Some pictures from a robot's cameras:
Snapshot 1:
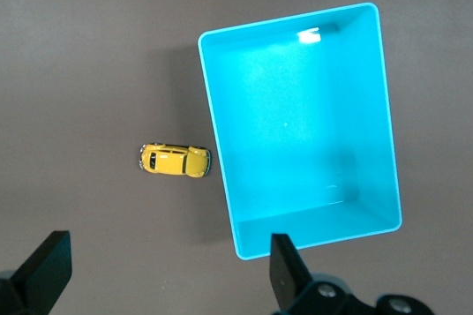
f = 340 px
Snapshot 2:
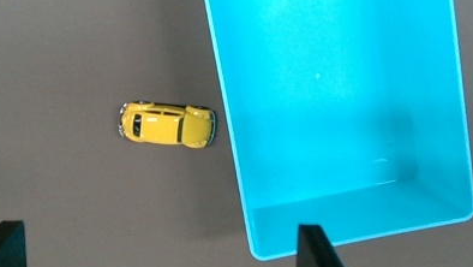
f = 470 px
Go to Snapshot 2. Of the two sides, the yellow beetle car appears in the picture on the left.
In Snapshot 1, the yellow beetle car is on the left.
